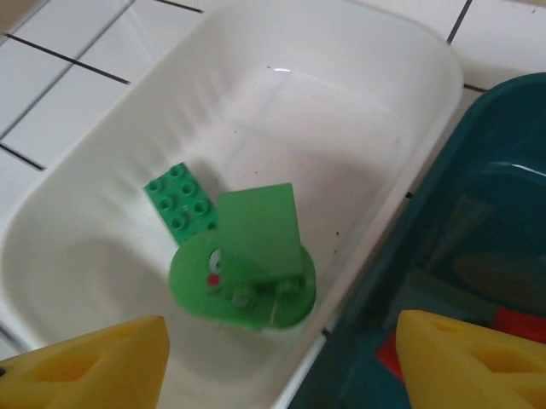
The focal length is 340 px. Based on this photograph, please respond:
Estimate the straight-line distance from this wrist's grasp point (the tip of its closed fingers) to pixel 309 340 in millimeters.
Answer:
39

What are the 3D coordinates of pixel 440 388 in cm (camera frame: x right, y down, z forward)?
(3.5, 3.8, 7.0)

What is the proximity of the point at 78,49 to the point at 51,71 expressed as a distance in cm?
3.2

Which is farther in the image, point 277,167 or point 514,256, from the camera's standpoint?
point 277,167

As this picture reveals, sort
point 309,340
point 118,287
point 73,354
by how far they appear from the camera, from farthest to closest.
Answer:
1. point 118,287
2. point 309,340
3. point 73,354

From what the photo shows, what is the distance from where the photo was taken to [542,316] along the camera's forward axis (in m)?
0.174

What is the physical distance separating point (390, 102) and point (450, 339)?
0.183 meters

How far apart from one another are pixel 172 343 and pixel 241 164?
0.124 meters

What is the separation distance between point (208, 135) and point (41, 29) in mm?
246

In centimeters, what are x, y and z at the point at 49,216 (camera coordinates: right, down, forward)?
(-12.4, 0.5, 18.5)

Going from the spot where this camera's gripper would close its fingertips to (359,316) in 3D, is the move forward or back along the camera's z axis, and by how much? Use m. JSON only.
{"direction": "forward", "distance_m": 0.039}

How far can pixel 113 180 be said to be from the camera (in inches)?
8.35

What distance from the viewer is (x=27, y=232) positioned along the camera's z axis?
0.571 ft

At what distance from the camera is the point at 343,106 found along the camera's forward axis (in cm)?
24.0

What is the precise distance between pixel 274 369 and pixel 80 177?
0.507 ft

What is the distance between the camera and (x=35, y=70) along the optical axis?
31.6 cm

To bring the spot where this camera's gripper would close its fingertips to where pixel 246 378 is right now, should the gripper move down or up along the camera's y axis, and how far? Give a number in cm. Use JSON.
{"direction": "down", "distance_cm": 5.9}

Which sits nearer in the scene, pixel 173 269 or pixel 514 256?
pixel 173 269

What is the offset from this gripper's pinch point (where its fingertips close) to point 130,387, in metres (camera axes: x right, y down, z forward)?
(-0.033, 0.004, -0.022)

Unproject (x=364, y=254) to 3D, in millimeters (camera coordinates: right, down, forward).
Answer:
(38, 19, 137)

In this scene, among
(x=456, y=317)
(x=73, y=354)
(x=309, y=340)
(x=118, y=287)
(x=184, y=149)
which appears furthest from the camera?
(x=184, y=149)

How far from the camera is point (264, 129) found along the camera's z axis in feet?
0.816

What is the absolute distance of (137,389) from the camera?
75mm

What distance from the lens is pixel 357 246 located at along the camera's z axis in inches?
5.49

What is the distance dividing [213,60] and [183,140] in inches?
2.33

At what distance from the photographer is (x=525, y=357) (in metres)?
0.066

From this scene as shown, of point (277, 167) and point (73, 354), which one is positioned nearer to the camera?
point (73, 354)
